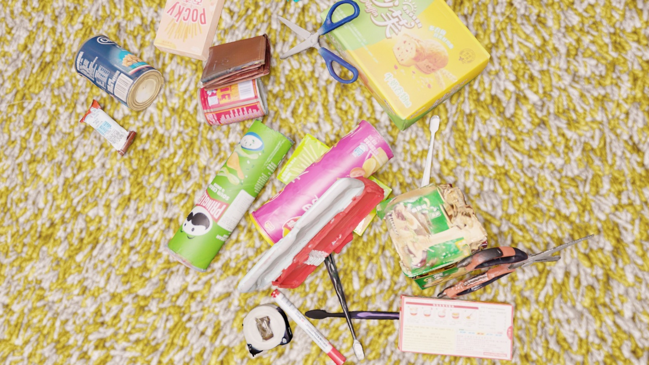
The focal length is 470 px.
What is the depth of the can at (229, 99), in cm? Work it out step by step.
Edges: (201, 108), (265, 97)
Actual size ≈ 10.0 cm
Size in pixels = √((265 − 201)² + (108 − 97)²) = 65 px
Distance from the camera = focal length × actual size ÷ size in pixels = 470 × 10.0 ÷ 65 = 72.3 cm
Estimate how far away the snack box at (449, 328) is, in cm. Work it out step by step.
Edges: (399, 323), (512, 332)
Actual size ≈ 16.1 cm
Size in pixels = √((512 − 399)² + (332 − 323)²) = 113 px
Distance from the camera = focal length × actual size ÷ size in pixels = 470 × 16.1 ÷ 113 = 67.0 cm
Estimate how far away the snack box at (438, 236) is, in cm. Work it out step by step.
Edges: (416, 189), (456, 277)
Actual size ≈ 13.2 cm
Size in pixels = √((456 − 416)² + (277 − 189)²) = 97 px
Distance from the camera = focal length × actual size ÷ size in pixels = 470 × 13.2 ÷ 97 = 64.0 cm
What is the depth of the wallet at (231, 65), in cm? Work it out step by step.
Edges: (203, 71), (270, 55)
Actual size ≈ 10.5 cm
Size in pixels = √((270 − 203)² + (71 − 55)²) = 69 px
Distance from the camera = focal length × actual size ÷ size in pixels = 470 × 10.5 ÷ 69 = 71.5 cm
